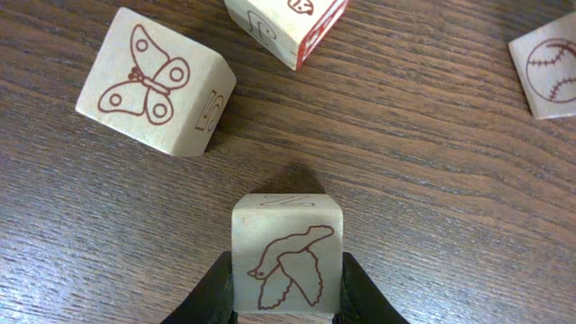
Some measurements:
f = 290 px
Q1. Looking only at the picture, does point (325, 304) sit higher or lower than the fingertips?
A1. lower

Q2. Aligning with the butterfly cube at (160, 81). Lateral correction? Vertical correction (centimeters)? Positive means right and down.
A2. [-3.3, -5.8]

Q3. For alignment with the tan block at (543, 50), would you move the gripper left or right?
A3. right

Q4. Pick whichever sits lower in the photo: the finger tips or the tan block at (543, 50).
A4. the finger tips

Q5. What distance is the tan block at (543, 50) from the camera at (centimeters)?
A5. 9.6

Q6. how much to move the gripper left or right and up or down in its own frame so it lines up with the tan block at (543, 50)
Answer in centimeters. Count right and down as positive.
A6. [8.6, -6.4]

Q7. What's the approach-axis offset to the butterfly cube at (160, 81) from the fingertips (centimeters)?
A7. 0.7

